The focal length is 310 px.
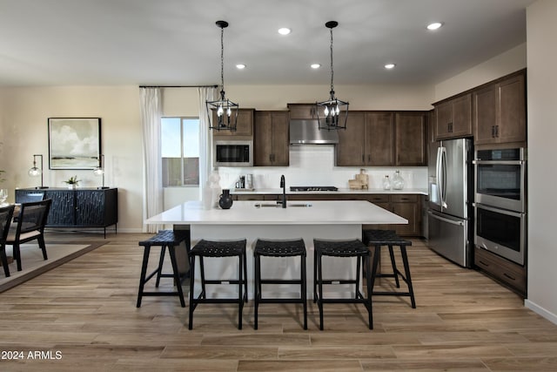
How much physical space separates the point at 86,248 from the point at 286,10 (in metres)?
4.50

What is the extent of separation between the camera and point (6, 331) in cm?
242

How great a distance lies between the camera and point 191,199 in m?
6.02

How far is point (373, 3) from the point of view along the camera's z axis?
2893 millimetres

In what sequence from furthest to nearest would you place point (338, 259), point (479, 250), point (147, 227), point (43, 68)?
point (147, 227), point (43, 68), point (479, 250), point (338, 259)

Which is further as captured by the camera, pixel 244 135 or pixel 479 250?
pixel 244 135

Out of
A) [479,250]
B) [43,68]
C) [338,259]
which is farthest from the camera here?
[43,68]

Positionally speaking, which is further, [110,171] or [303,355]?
[110,171]

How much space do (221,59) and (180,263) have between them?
2847mm

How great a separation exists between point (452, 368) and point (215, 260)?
2.00 meters

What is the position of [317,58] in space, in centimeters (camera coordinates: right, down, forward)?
(55, -180, 435)

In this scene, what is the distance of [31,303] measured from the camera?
2.91 metres

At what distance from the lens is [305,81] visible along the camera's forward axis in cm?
553

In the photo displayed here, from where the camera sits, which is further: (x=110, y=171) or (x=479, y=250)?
(x=110, y=171)

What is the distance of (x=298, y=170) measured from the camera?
588 centimetres

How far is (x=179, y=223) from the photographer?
8.30 feet

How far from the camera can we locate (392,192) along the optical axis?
5.28m

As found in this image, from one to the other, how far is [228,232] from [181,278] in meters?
0.81

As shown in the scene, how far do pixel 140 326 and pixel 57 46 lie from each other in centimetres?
369

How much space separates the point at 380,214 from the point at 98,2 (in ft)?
10.8

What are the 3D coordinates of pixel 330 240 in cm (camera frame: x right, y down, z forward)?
(48, 50, 285)

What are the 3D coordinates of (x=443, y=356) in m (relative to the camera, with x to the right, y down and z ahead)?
(1.12, 1.16, 2.09)

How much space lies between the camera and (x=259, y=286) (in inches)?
109
